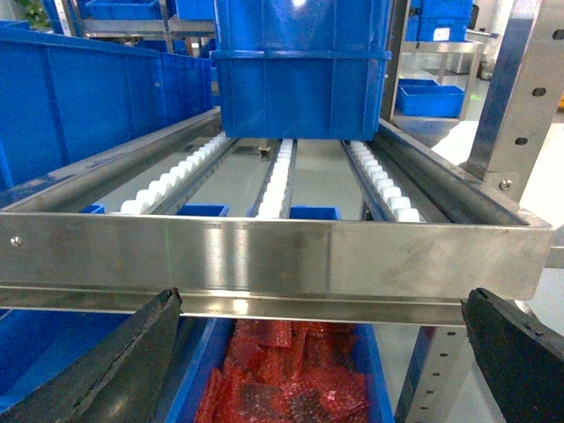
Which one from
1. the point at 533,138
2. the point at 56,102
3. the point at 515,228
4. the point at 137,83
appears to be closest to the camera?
the point at 515,228

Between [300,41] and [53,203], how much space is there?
1.721 ft

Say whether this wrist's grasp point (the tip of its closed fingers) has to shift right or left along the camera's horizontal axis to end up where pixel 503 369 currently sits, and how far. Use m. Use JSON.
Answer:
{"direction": "right", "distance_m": 0.042}

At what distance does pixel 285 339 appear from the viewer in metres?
0.801

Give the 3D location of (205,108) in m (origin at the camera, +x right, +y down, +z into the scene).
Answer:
(-0.243, -0.324, 1.043)

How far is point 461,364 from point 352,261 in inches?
15.79

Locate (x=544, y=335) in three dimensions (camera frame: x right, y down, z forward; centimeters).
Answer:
(7.4, 3.4, 10.2)

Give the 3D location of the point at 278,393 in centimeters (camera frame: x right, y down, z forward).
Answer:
(-1.8, 33.6, 67.8)

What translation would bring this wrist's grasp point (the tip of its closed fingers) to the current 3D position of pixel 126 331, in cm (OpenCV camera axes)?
(-4.7, 0.4, -1.8)

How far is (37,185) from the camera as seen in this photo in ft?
1.176

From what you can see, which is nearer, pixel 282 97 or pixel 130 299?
pixel 130 299

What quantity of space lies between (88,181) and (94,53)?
0.755ft

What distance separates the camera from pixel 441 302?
0.982 feet

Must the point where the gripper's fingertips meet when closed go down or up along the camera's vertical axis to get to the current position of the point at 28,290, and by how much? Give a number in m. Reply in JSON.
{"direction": "down", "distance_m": 0.041}

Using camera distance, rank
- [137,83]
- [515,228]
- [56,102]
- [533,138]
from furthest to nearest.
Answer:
1. [137,83]
2. [56,102]
3. [533,138]
4. [515,228]

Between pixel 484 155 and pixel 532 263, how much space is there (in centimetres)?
16.1

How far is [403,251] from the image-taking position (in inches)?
11.08

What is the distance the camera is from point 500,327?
0.084 metres

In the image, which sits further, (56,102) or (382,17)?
(382,17)

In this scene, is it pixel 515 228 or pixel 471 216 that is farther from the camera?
pixel 471 216

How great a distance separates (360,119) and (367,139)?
0.045 meters

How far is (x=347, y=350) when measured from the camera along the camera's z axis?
83.5 cm

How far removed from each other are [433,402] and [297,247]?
501mm

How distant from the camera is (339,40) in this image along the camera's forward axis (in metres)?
0.667

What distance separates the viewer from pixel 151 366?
84mm

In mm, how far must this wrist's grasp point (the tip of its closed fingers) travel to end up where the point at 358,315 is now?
207

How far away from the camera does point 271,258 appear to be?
0.294 m
